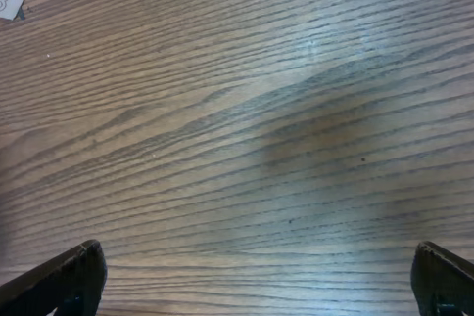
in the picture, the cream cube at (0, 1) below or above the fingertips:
Above.
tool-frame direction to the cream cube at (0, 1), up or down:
Up.
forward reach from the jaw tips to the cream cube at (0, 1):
19.3 cm.
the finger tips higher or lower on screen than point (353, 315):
Higher.
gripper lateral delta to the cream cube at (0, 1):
Left: 20.0 cm.
